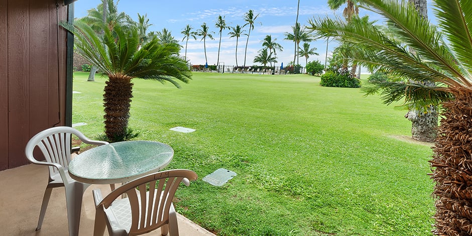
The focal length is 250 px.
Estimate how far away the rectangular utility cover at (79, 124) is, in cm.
684.8
